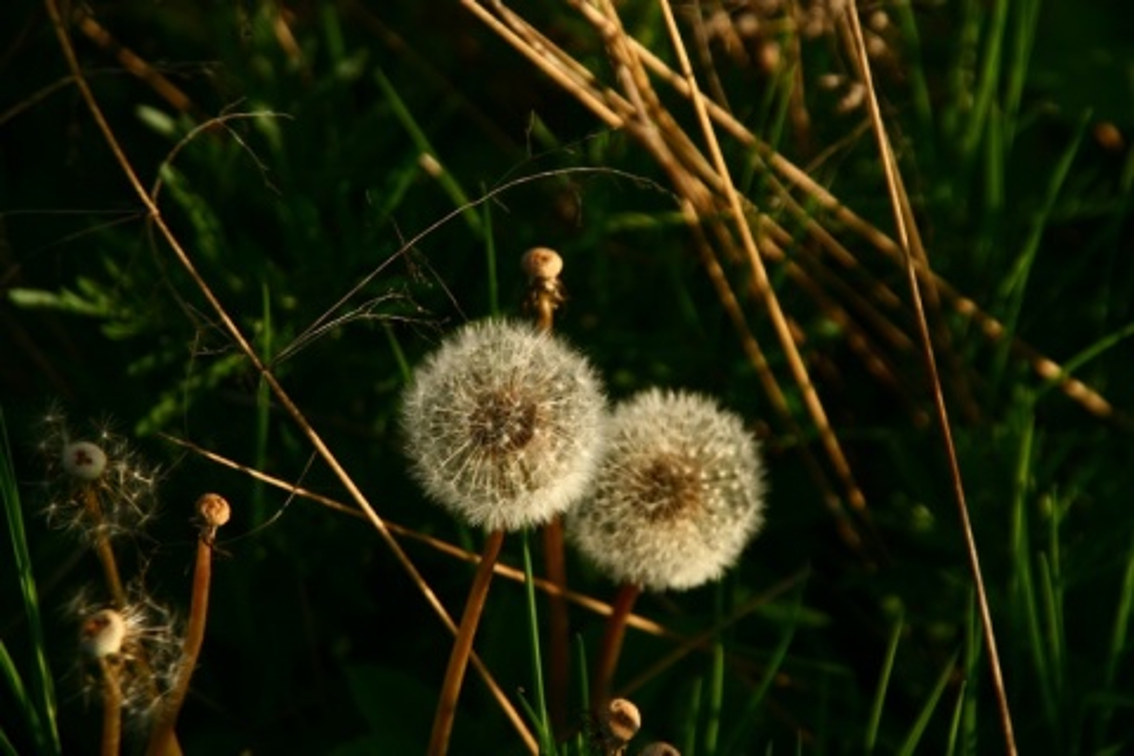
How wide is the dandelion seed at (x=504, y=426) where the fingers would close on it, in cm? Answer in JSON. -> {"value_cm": 4.3}
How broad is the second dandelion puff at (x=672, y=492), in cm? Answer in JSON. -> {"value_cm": 4.5}
